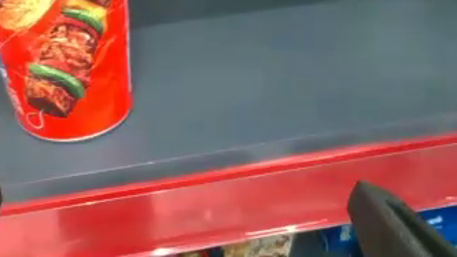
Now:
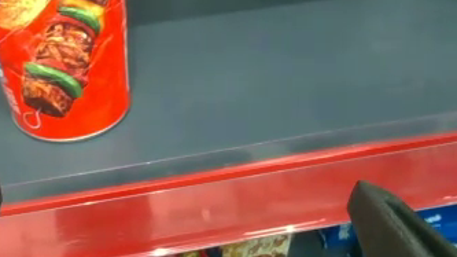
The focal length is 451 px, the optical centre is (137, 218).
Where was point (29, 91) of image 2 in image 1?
[33, 91]
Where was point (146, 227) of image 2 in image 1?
[147, 227]
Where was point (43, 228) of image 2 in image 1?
[44, 228]
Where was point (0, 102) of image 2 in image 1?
[4, 102]
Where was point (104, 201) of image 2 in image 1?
[105, 201]
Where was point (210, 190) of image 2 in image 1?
[212, 190]
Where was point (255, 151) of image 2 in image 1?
[257, 152]
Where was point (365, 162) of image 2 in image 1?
[366, 163]
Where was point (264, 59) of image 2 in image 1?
[265, 61]
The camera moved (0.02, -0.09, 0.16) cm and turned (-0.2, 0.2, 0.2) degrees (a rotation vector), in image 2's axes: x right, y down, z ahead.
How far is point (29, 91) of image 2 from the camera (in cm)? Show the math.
Same point in image 1: (33, 91)
Lens distortion: small
With the camera's turn undone = (33, 91) rotated by (0.2, -0.2, -0.2) degrees = (31, 90)
Shift in x = 31 - 29 = 2 px, too small to triangulate
Estimated depth ≈ 21.5 cm
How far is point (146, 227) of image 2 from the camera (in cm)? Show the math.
Same point in image 1: (147, 227)
Lens distortion: small
With the camera's turn undone = (147, 227) rotated by (0.2, -0.2, -0.2) degrees = (145, 225)
Shift in y = 225 - 227 = -2 px, too small to triangulate
Estimated depth ≈ 21.7 cm
